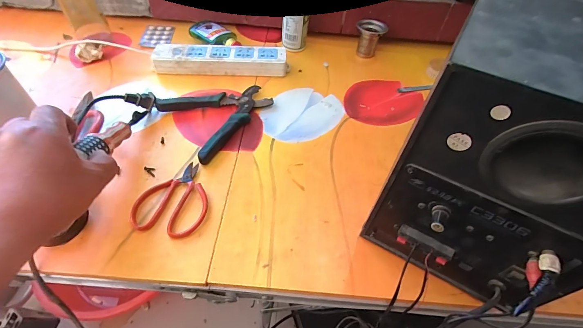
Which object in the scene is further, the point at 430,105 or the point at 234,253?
the point at 234,253

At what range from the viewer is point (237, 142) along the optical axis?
0.424 metres

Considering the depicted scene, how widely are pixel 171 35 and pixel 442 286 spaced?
2.057 feet

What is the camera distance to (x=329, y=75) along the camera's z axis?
55.1 centimetres

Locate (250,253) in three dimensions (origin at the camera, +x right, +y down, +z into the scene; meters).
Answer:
(-0.045, 0.097, 0.321)

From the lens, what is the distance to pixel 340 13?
1.948 ft

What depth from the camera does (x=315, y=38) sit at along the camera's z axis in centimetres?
62.1

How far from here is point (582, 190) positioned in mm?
184

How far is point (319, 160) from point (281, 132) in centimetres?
7.7

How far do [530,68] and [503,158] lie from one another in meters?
0.058

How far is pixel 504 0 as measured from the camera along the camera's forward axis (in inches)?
9.61

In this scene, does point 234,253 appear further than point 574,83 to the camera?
Yes

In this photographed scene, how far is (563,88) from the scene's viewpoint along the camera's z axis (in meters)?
0.159

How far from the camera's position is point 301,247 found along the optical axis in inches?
12.97

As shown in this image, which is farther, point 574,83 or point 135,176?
point 135,176

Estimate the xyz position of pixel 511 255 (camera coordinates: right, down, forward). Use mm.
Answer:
(182, 76, 244)

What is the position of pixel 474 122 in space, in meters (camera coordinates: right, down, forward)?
(0.118, -0.027, 0.190)

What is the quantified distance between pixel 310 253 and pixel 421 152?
0.167 metres

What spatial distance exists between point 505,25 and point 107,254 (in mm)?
413

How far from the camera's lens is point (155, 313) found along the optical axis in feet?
2.521

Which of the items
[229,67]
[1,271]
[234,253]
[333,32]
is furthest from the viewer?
[333,32]

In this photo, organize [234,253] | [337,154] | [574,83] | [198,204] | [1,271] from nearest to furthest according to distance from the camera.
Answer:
1. [574,83]
2. [1,271]
3. [234,253]
4. [198,204]
5. [337,154]
